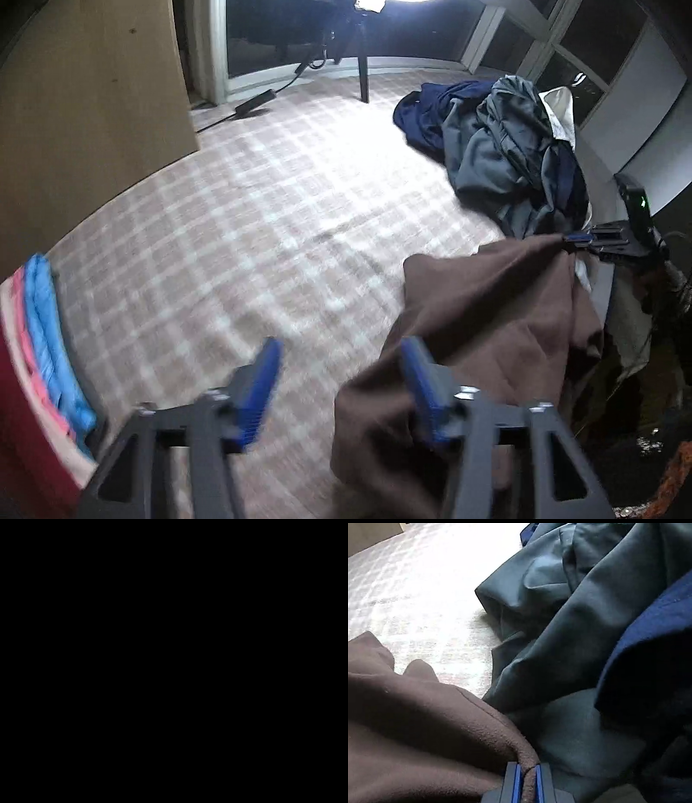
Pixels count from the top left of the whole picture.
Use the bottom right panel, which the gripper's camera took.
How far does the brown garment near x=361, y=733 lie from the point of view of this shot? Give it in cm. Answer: 13.8cm.
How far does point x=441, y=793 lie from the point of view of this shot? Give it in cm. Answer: 10.7cm.
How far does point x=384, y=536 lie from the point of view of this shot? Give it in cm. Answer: 46.2cm.
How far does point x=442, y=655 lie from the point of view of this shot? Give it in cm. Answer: 21.7cm.
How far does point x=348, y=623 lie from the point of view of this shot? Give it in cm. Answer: 29.9cm.
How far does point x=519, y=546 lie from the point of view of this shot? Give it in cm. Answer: 27.7cm.
